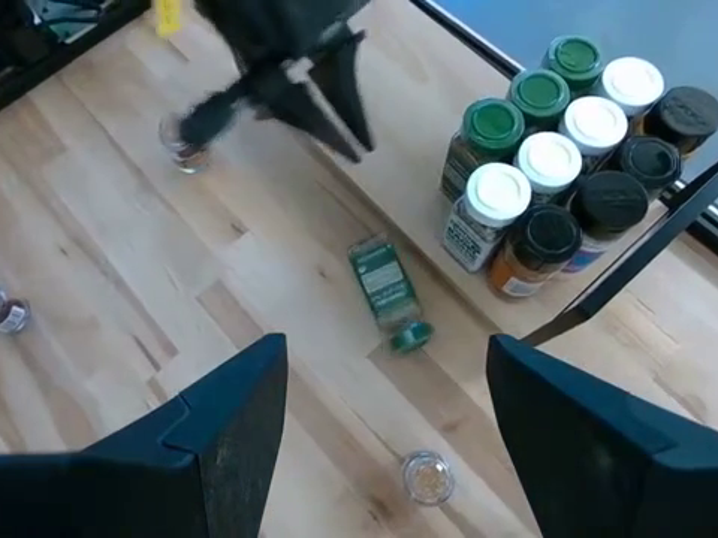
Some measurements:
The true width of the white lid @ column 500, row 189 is 1.7 in.
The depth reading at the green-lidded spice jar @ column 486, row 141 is 13.9 in.
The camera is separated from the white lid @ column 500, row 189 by 13.3 in.
